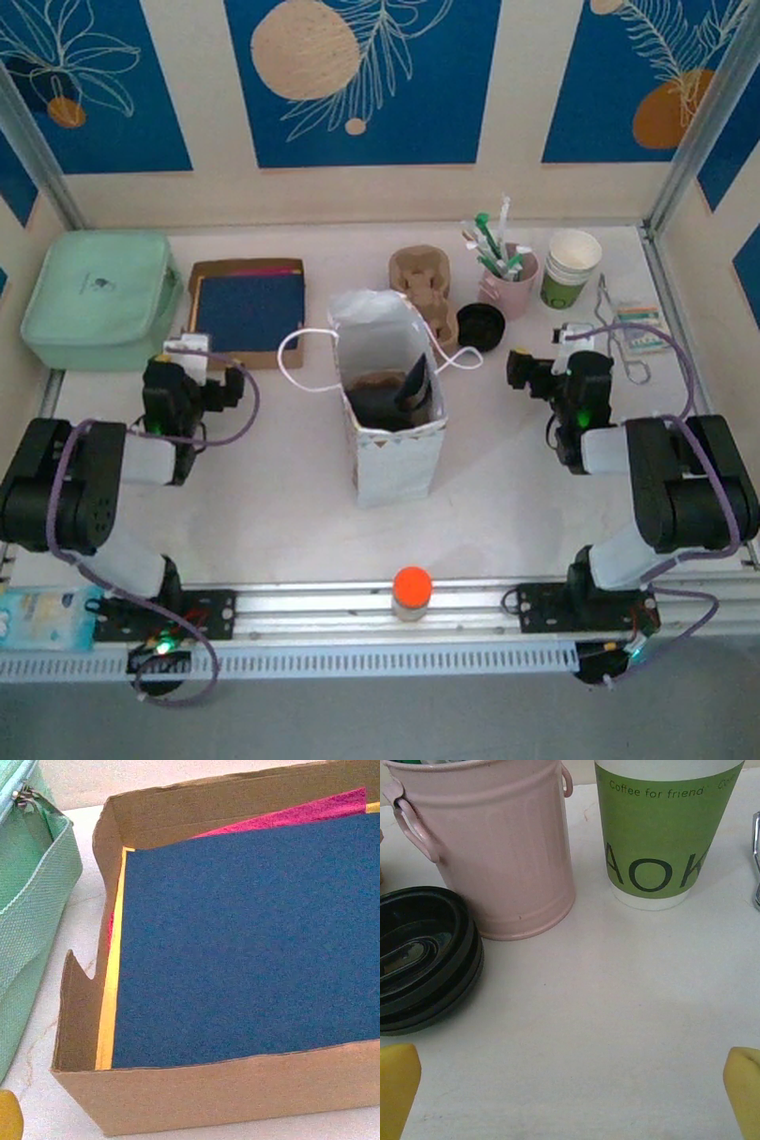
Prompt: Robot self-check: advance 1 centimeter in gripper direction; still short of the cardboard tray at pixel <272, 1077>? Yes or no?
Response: yes

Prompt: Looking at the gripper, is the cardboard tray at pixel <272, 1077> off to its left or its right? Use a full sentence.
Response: Aligning the TCP with the cardboard tray at pixel <272, 1077> requires a shift to the right.

